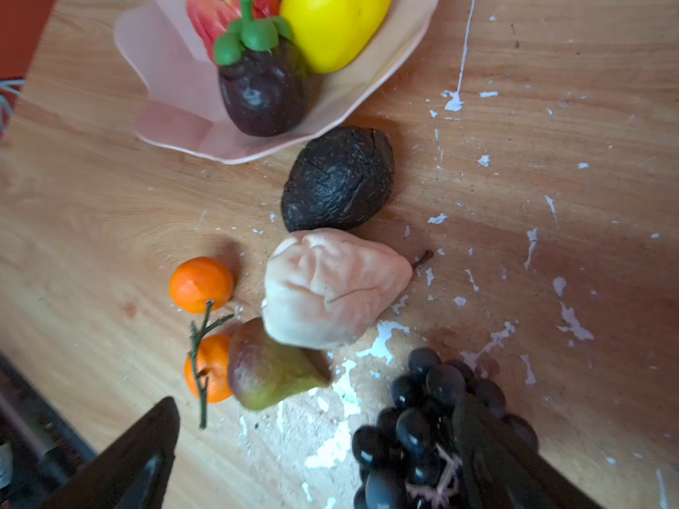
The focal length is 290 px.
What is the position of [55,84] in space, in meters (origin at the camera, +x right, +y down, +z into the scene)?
(-0.382, -0.213, 0.350)

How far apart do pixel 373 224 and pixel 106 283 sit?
27.0cm

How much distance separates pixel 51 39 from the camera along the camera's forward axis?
369 millimetres

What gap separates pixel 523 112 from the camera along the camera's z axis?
0.190 meters

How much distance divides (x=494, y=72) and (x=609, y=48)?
0.060 meters

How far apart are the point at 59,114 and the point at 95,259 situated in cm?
21.0

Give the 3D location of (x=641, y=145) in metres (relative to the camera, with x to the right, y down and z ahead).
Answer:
(0.168, -0.057, 0.171)

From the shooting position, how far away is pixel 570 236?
0.174 meters

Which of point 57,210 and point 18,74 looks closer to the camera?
point 57,210

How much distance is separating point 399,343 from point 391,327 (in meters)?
0.010

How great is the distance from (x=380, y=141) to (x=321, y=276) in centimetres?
8.3

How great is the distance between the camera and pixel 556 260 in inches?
6.85

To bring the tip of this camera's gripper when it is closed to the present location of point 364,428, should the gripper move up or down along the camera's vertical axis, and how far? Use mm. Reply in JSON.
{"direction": "down", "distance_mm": 35}

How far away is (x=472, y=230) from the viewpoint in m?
0.188

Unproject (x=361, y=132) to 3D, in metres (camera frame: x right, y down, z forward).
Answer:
(0.012, -0.066, 0.165)

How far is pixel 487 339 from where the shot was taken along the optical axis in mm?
177

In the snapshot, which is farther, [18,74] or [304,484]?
[18,74]

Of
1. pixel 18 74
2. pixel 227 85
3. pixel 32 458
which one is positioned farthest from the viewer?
pixel 18 74

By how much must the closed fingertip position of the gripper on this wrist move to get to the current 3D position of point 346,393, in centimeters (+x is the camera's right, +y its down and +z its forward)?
(1.1, 3.8, 9.8)

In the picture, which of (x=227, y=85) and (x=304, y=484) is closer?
(x=227, y=85)

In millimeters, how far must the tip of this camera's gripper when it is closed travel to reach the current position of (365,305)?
63

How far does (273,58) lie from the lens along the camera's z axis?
168mm

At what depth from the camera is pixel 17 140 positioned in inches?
13.98

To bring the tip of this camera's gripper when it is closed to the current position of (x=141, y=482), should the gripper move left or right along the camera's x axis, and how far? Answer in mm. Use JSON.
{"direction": "left", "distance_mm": 49}

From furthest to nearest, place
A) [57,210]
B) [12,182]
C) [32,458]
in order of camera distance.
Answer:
1. [12,182]
2. [57,210]
3. [32,458]

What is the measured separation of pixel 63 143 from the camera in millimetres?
325

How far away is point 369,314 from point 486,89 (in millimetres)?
163
